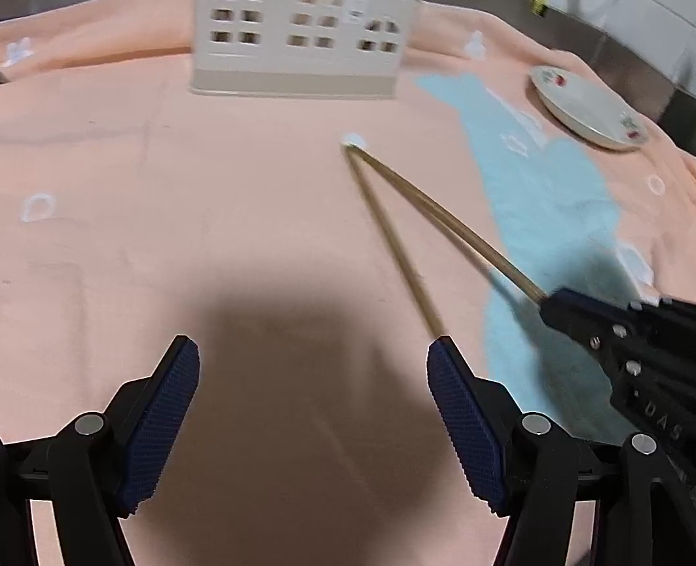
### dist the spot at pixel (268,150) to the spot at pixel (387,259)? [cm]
11.7 cm

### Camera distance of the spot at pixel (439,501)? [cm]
15.6 cm

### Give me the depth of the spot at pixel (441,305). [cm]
22.1 cm

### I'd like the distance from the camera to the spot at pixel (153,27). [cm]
29.9 cm

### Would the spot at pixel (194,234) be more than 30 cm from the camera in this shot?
No

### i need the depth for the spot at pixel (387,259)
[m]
0.231 m

